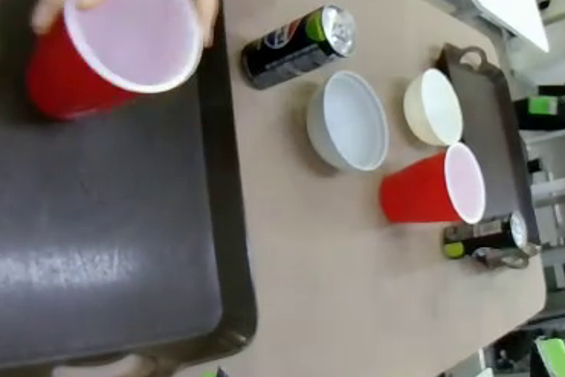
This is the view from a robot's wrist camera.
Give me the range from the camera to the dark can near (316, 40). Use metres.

0.481 metres

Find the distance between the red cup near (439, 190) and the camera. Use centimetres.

62.4 centimetres

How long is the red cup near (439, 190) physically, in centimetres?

12.7 centimetres

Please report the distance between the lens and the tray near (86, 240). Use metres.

0.365 metres

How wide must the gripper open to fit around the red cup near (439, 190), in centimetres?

7.8 centimetres

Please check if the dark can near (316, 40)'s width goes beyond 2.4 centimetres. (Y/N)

Y

